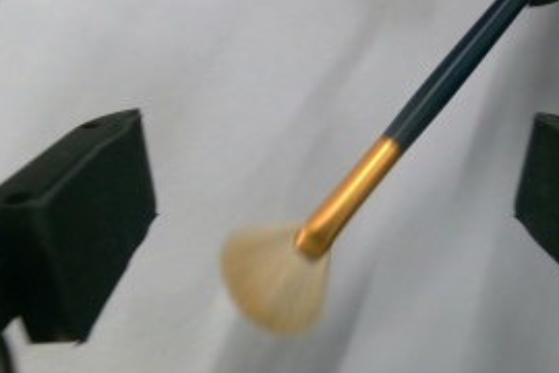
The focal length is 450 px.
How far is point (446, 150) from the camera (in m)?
0.183
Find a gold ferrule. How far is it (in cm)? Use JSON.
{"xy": [324, 224], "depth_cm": 11.1}
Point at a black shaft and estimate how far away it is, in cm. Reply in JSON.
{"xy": [444, 83], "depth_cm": 11.5}
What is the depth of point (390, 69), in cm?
19.5
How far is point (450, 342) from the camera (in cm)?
15.9
